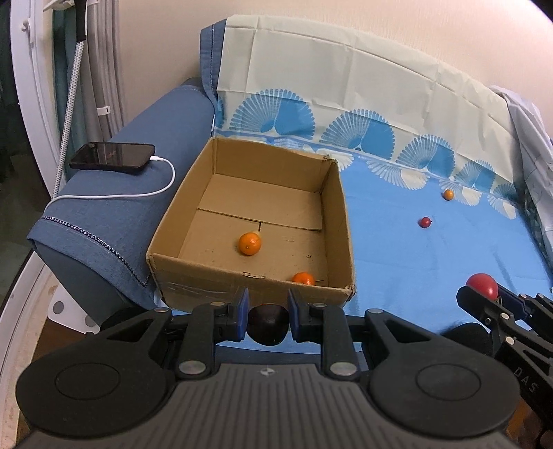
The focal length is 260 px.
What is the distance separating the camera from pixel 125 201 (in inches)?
13.59

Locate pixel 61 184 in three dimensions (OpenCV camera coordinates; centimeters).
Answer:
(-77.9, -17.3, 71.5)

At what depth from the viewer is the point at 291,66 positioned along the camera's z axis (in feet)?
2.220

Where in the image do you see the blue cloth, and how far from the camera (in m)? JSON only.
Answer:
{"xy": [397, 249], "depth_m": 0.564}

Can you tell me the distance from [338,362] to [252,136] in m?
0.825

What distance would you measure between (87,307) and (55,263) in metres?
0.128

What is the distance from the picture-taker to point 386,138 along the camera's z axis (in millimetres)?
794

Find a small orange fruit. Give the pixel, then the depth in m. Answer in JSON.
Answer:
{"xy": [448, 194], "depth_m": 0.735}

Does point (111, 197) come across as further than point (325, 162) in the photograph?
No

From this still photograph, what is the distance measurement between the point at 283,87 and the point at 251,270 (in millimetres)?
588

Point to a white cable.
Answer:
(138, 195)

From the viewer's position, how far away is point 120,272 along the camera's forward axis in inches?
11.79

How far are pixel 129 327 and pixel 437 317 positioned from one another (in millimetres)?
561

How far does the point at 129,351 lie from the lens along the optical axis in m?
0.061

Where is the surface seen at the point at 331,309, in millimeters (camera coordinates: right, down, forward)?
(25, 32, 99)

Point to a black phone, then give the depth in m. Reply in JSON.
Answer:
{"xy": [112, 157], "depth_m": 0.375}

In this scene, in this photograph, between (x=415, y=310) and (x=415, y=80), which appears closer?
(x=415, y=310)

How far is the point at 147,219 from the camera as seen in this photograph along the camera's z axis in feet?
1.214

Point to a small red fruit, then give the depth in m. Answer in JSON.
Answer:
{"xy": [425, 222], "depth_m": 0.627}

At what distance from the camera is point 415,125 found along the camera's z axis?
75.6cm

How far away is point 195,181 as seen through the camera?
0.483 m

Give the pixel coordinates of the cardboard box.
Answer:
(253, 288)

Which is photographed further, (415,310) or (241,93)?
(241,93)
